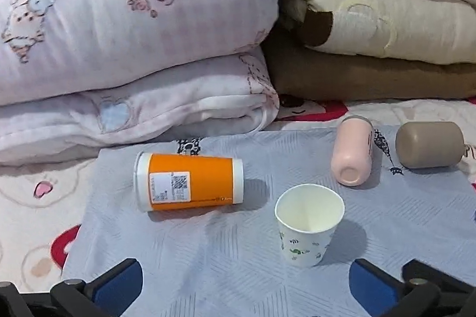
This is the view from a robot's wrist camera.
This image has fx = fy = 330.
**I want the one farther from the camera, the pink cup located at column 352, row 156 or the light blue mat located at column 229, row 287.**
That's the pink cup.

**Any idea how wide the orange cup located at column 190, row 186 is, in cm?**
Around 7 cm, I'd say.

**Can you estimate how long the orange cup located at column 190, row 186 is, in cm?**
close to 13 cm

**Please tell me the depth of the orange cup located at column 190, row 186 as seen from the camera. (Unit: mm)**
About 394 mm.

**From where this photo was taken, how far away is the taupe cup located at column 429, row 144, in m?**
Approximately 0.44 m.

